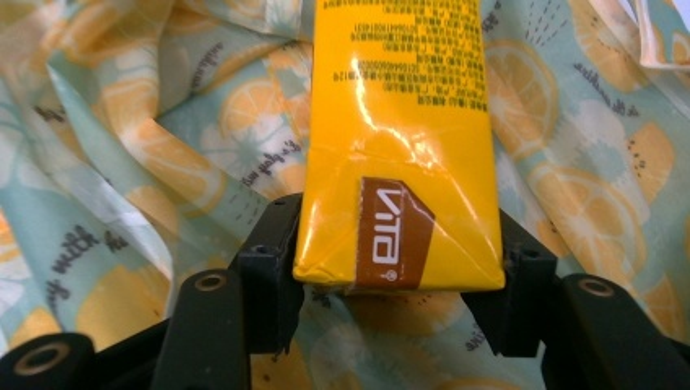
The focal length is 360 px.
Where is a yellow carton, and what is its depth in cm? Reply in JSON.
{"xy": [401, 231], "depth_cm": 6.2}
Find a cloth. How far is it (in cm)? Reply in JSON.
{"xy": [153, 88], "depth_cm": 10.2}
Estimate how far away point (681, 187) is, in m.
0.127
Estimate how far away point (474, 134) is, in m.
0.066
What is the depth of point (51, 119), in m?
0.106
